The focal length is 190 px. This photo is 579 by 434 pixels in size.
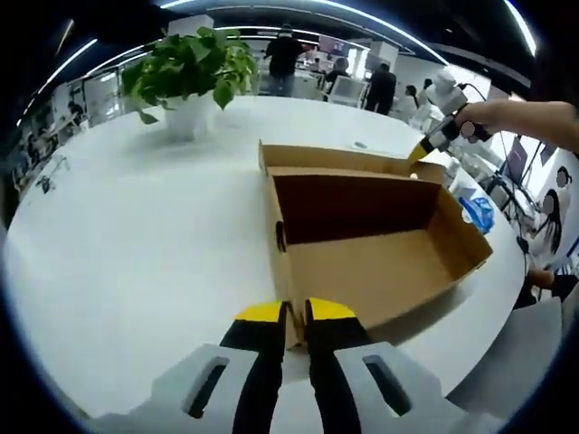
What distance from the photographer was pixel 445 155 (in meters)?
0.735

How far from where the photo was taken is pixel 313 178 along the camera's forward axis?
0.196 m

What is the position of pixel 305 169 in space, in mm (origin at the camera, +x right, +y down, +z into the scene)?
(16, -84, 341)

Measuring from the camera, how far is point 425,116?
2.362 metres

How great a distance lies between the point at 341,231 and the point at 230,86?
35.6cm

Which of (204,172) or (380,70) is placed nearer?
(204,172)

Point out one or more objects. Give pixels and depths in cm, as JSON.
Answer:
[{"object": "white pot", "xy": [188, 118], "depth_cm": 37.0}]

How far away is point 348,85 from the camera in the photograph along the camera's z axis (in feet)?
6.833

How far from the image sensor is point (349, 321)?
8.1 centimetres

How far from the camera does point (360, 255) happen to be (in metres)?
0.233

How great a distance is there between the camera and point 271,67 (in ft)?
6.568

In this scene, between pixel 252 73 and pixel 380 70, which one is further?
pixel 380 70

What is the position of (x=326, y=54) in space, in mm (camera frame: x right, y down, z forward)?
(513, -2803, 2429)

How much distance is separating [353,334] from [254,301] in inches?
5.49

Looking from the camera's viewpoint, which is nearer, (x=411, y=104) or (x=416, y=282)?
(x=416, y=282)

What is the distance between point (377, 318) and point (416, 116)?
10.942 feet

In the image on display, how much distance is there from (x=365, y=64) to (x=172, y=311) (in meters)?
3.876

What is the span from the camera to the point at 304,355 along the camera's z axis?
0.149m
